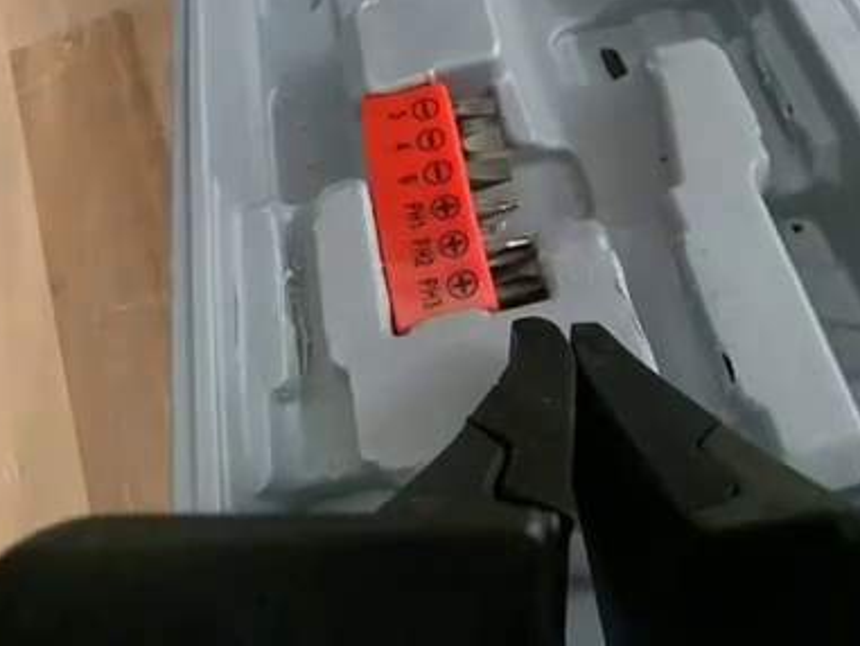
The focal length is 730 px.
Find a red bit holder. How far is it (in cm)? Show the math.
Position in the image: (445, 204)
Endpoints: (373, 216), (472, 194)
Size in the image = sqrt((472 - 373)**2 + (216 - 194)**2) = 101 px
Real size ~ 1.8 cm
Depth = focal length * real size / size in the image = 730 * 1.8 / 101 = 13.0 cm
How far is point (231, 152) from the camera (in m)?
0.139
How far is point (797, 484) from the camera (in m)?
0.063
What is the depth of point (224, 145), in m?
0.138
